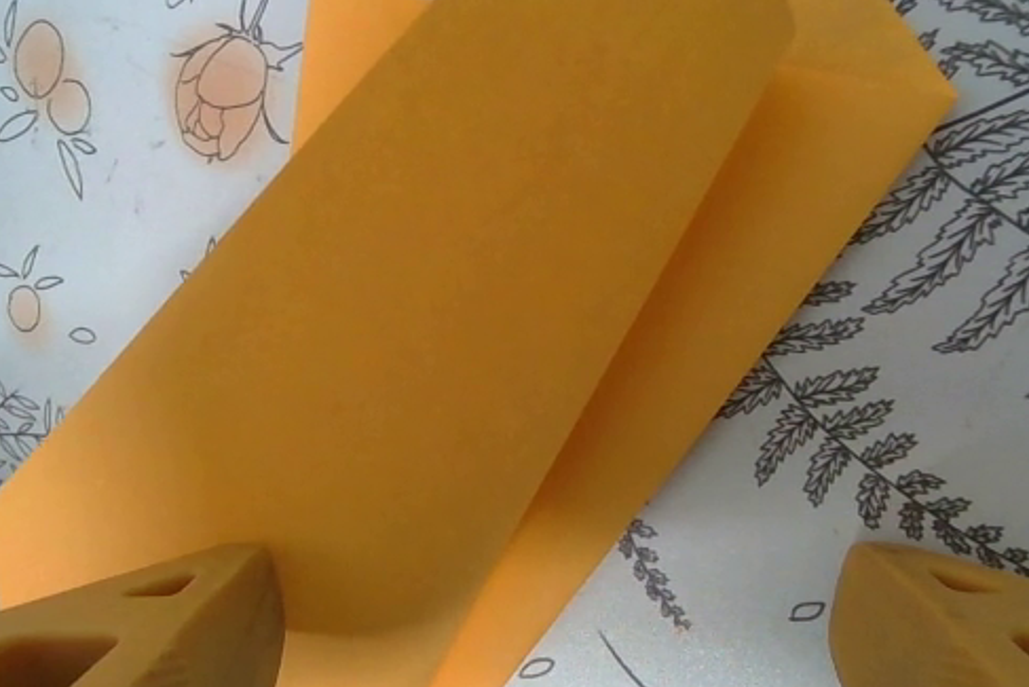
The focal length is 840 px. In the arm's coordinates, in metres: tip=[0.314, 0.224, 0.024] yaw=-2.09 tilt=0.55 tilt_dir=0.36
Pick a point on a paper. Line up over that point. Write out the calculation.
Paper: pixel (451, 303)
Going straight down, the gripper lands at: (591, 556)
Offset right in the image: about -0.009 m
Offset up in the image: about 0.033 m
Image right, in the arm's axes = (cos(yaw), sin(yaw)) = (cos(-2.09), sin(-2.09)) = (-0.496, -0.868)
Image up, in the arm's axes = (-sin(yaw), cos(yaw)) = (0.868, -0.496)
Move = offset right * image right + offset up * image up = -0.009 * (-0.496, -0.868) + 0.033 * (0.868, -0.496) = (0.033, -0.009) m
Target = tip + move = (0.314, 0.224) + (0.033, -0.009) = (0.347, 0.215) m
Distance to move = sqrt(0.033^2 + (-0.009)^2) = 0.034 m
Already lined up (within 0.02 m)? 0.034 >= 0.02, so no
